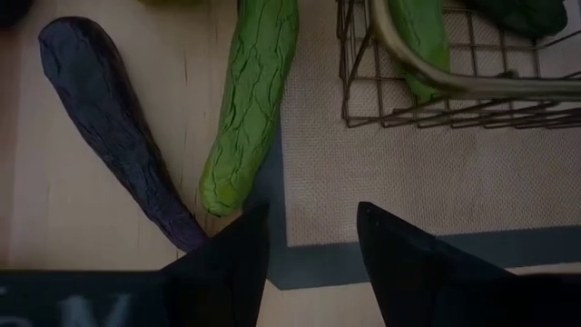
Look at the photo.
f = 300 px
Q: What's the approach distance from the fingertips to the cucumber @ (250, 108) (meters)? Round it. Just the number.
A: 0.07
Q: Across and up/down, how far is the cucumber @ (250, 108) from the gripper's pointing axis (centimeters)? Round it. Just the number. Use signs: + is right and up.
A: (-3, 3)
